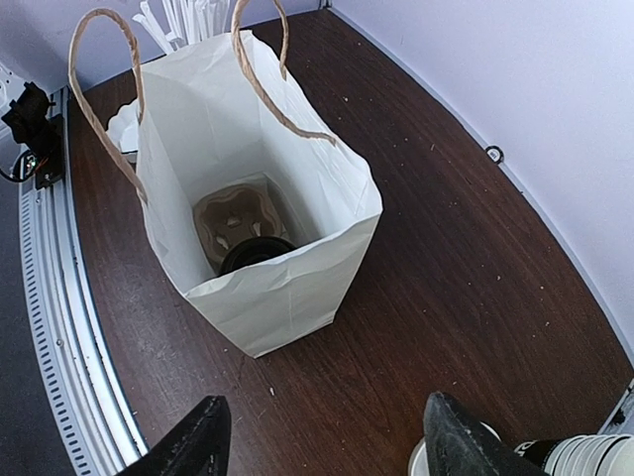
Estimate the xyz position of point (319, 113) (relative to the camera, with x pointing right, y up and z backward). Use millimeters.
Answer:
(-4, 217, -574)

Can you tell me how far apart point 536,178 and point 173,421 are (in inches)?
27.00

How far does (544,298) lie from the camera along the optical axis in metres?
0.446

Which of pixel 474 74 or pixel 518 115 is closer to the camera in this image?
pixel 518 115

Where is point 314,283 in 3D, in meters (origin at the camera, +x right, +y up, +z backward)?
(-0.005, -0.031, -0.221)

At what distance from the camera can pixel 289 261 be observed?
0.575 feet

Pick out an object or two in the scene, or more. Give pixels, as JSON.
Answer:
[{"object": "cream paper bag", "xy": [288, 298]}]

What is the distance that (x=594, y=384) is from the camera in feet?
1.257

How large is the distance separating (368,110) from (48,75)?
75.0 cm

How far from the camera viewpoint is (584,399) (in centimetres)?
37.3

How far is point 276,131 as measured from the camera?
0.337m

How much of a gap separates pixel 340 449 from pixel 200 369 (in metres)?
0.197

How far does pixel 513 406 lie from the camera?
1.223 ft

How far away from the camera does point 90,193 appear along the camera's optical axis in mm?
473

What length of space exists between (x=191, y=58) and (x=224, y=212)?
0.843ft

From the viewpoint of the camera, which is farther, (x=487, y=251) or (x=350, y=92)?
(x=350, y=92)

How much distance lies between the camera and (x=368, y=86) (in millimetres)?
619
